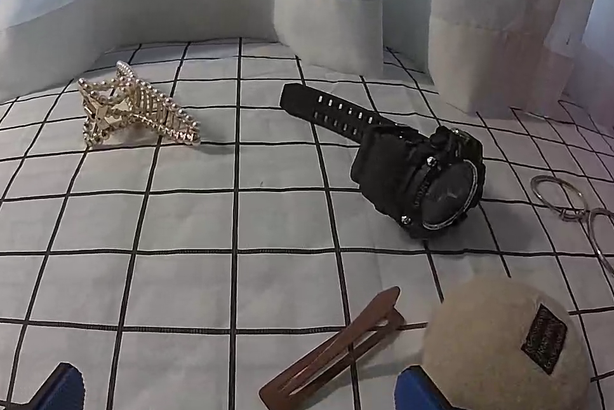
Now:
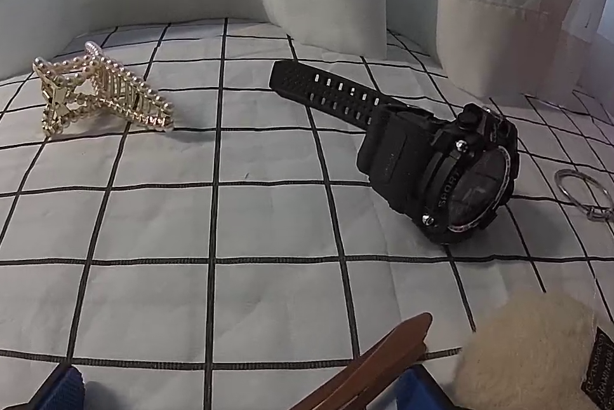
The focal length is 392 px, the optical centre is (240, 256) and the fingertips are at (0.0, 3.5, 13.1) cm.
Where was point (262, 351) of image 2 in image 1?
[274, 320]
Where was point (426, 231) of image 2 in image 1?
[406, 228]
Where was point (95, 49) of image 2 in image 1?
[127, 69]
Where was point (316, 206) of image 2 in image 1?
[318, 209]
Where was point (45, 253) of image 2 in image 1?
[95, 245]
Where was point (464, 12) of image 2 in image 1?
[452, 35]
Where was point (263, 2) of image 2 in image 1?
[273, 24]
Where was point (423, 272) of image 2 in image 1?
[404, 262]
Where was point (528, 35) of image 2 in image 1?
[511, 54]
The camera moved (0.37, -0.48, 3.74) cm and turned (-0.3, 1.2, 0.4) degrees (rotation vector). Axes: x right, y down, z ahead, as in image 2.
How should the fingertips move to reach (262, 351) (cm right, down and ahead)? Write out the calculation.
Match in image 1: (274, 320)
Lens distortion: small
With the camera's turn undone = (274, 320) rotated by (0.3, -1.2, -0.4) degrees = (266, 318)
Disparity in y = 318 - 351 = -33 px
Pixels from centre = 318 - 256 = 62 px
Depth = (focal length * move down - pixels from centre * move ahead) / disparity = (392 * (-0.48) - 62 * 3.74) / (-33) = (-188.16 - 231.88) / (-33) = -420.04 / (-33) = 12.7 cm
Right of the camera = (x - centre x) * depth / focal length = (262 - 240) * 12.7 / 392 = 0.7 cm
Down from the camera = (y - centre y) * depth / focal length = (351 - 256) * 12.7 / 392 = 3.1 cm
From the fingertips = (right, down, depth) - fingertips = (0.7, 3.1, 12.7) - (0.0, 3.5, 13.1) = (0.7, -0.4, -0.4) cm
Would closing now pinch that exact spot? yes
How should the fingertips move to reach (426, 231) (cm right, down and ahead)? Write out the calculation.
Match in image 1: (406, 228)
Lens distortion: significant, but it mostly cancels in the depth
With the camera's turn undone = (406, 228) rotated by (0.3, -1.2, -0.4) degrees = (396, 225)
Disparity in x = 396 - 426 = -30 px
Pixels from centre = 396 - 240 = 156 px
Depth = (focal length * move right - pixels from centre * move ahead) / disparity = (392 * 0.37 - 156 * 3.74) / (-30) = (145.04 - 583.44) / (-30) = -438.4 / (-30) = 14.6 cm
Right of the camera: about 7.6 cm
Down from the camera: about -1.0 cm
From the fingertips = (right, down, depth) - fingertips = (7.6, -1.0, 14.6) - (0.0, 3.5, 13.1) = (7.6, -4.5, 1.5) cm
Would closing now pinch that exact spot? no
